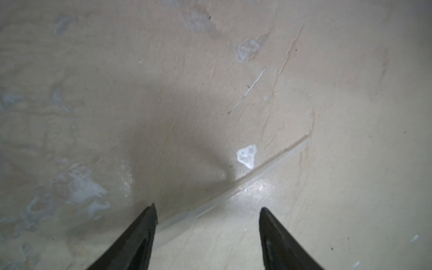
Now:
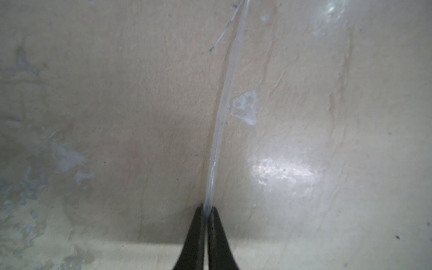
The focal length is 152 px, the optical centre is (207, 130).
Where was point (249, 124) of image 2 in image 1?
[248, 168]
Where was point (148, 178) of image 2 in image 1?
[162, 209]
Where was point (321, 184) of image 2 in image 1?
[291, 213]
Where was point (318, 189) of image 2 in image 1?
[289, 216]
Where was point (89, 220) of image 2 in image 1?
[93, 251]
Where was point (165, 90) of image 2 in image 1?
[189, 137]
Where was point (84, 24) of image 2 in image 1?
[129, 77]
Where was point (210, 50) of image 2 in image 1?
[228, 113]
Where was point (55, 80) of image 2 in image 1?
[89, 117]
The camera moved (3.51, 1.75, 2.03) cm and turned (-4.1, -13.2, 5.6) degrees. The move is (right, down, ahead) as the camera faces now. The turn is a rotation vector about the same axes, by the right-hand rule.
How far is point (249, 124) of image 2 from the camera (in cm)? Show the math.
Same point in image 1: (248, 168)
Lens distortion: small
With the camera's turn undone = (248, 168) rotated by (4.1, 13.2, -5.6) degrees = (291, 153)
Parallax in x = 291 - 249 = 42 px
Pixels from centre = 291 - 207 = 84 px
Depth = (focal length * move right - pixels from centre * move ahead) / parallax = (152 * 3.51 - 84 * 2.03) / 42 = (533.52 - 170.52) / 42 = 363 / 42 = 8.6 cm
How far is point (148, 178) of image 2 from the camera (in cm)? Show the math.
Same point in image 1: (162, 209)
Lens distortion: small, but non-square pixels can throw off triangulation
Depth: about 9.3 cm
